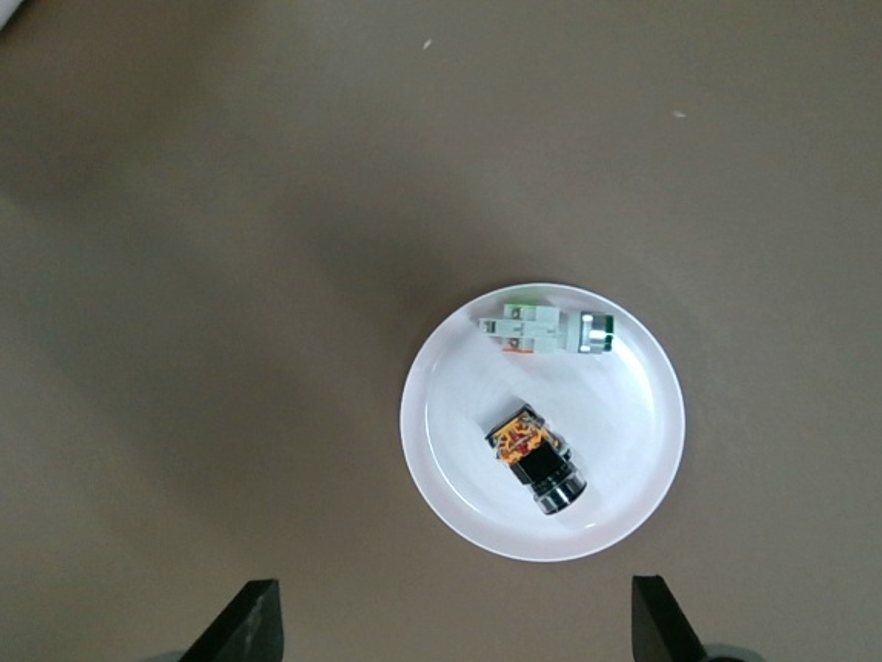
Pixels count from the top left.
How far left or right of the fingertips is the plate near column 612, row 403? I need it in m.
0.090 m right

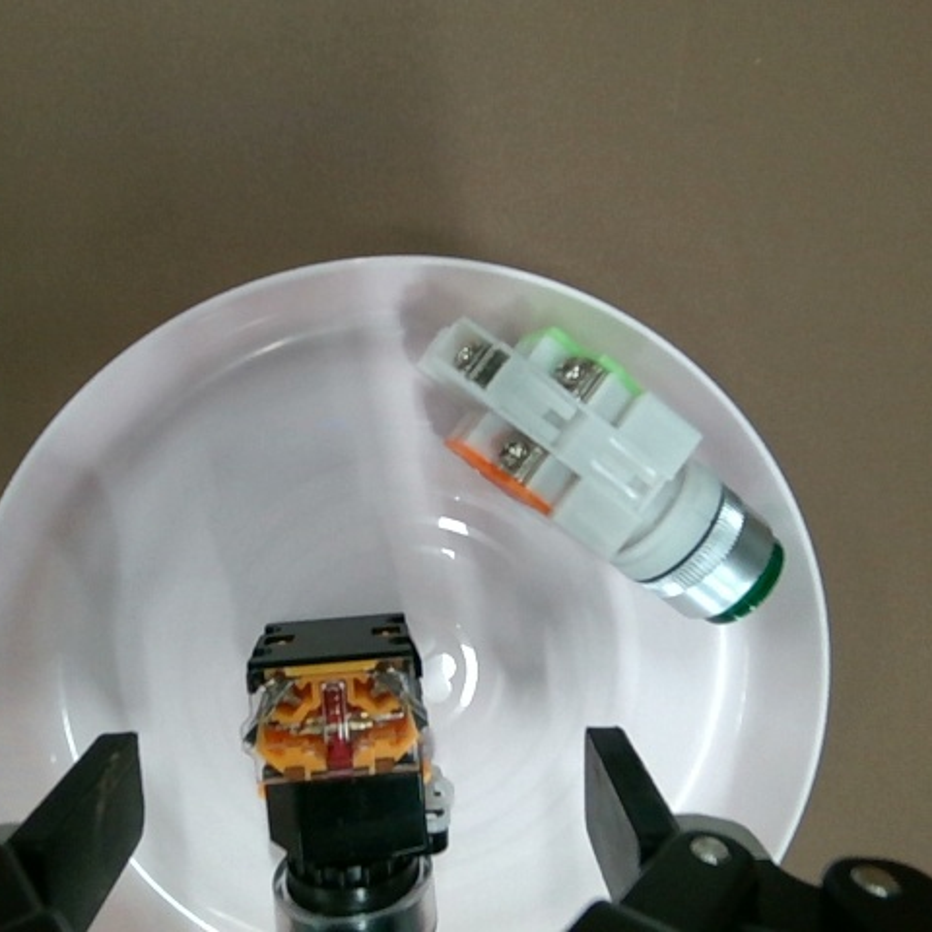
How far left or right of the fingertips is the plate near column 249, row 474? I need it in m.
0.025 m left

